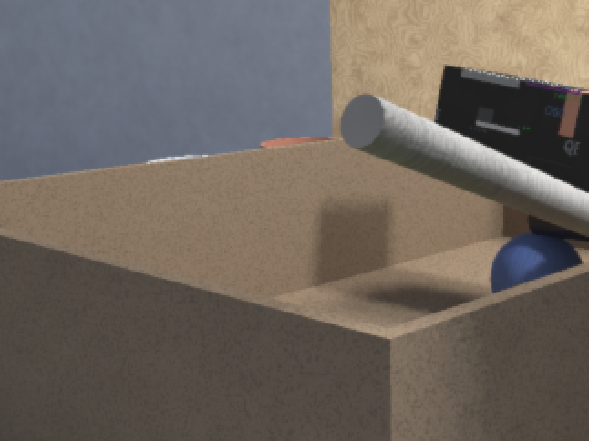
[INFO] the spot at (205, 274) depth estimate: 750 millimetres
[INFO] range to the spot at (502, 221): 993 millimetres
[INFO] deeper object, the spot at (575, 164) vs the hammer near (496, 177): the spot at (575, 164)
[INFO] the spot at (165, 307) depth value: 386 millimetres
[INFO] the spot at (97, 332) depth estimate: 426 millimetres
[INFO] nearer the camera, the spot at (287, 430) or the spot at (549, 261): the spot at (287, 430)
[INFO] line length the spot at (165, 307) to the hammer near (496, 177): 205 millimetres
